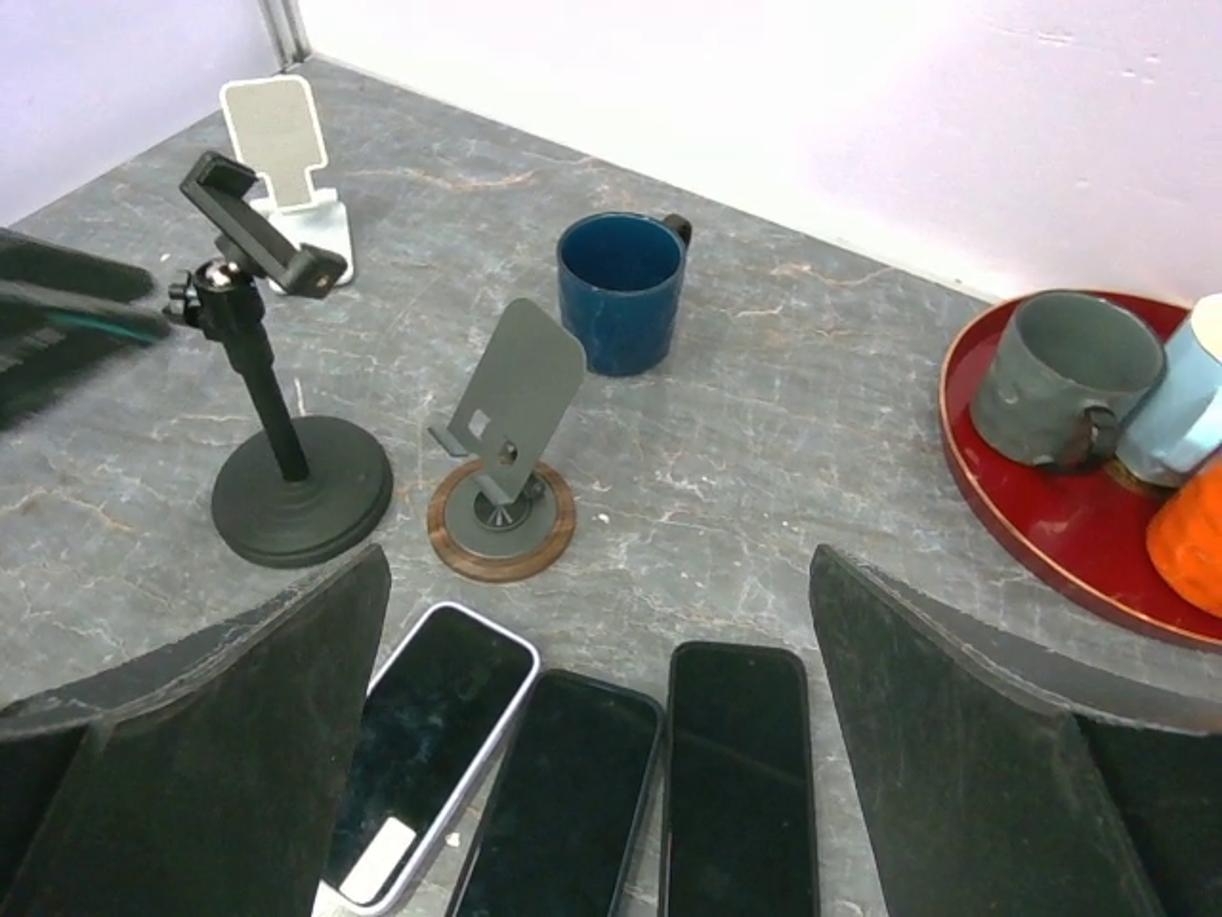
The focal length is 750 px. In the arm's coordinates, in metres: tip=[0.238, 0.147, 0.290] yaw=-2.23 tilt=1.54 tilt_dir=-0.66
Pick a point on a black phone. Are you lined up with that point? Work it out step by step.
Black phone: at (447, 692)
Where the gripper would land if lowered vertically: (594, 847)
Offset right in the image ~ -0.079 m
Offset up in the image ~ 0.076 m
Image right, in the arm's axes = (cos(yaw), sin(yaw)) = (cos(-2.23), sin(-2.23)) = (-0.612, -0.790)
Image up, in the arm's axes = (-sin(yaw), cos(yaw)) = (0.790, -0.612)
Move = offset right * image right + offset up * image up = -0.079 * (-0.612, -0.790) + 0.076 * (0.790, -0.612) = (0.108, 0.016) m
Target = tip + move = (0.238, 0.147) + (0.108, 0.016) = (0.346, 0.163) m
Distance to move = sqrt(0.108**2 + 0.016**2) = 0.109 m
Lined up (within 0.02 m)? 0.109 >= 0.02, so no
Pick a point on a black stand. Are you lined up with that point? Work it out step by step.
Black stand: at (302, 488)
Where the gripper would land if lowered vertically: (594, 847)
Offset right in the image ~ -0.183 m
Offset up in the image ~ 0.201 m
Image right, in the arm's axes = (cos(yaw), sin(yaw)) = (cos(-2.23), sin(-2.23)) = (-0.612, -0.790)
Image up, in the arm's axes = (-sin(yaw), cos(yaw)) = (0.790, -0.612)
Move = offset right * image right + offset up * image up = -0.183 * (-0.612, -0.790) + 0.201 * (0.790, -0.612) = (0.271, 0.022) m
Target = tip + move = (0.238, 0.147) + (0.271, 0.022) = (0.509, 0.169) m
Distance to move = sqrt(0.271**2 + 0.022**2) = 0.272 m
Lined up (within 0.02 m)? 0.272 >= 0.02, so no
